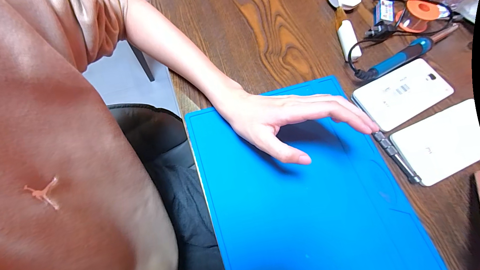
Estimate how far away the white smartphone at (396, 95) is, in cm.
31.0
